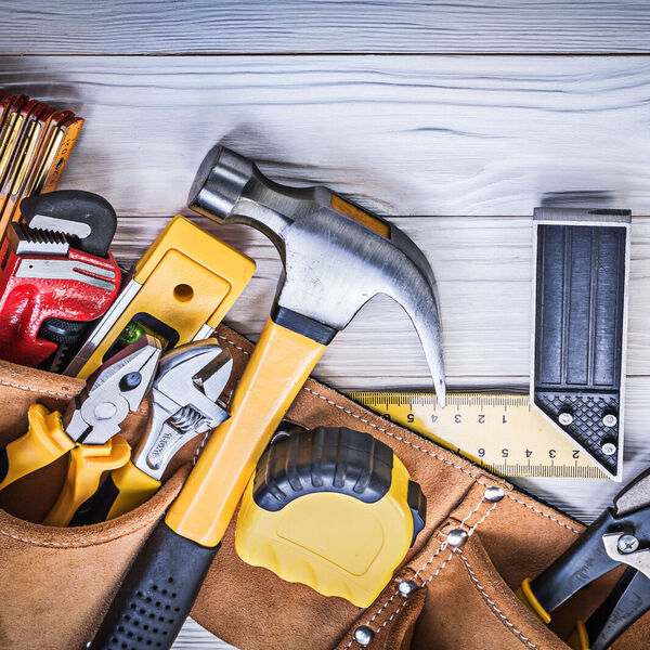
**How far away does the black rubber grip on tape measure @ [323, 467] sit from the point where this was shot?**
43.1 cm

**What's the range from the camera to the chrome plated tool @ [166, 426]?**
43.0 cm

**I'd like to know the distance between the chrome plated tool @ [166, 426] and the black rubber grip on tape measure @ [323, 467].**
6.6 cm

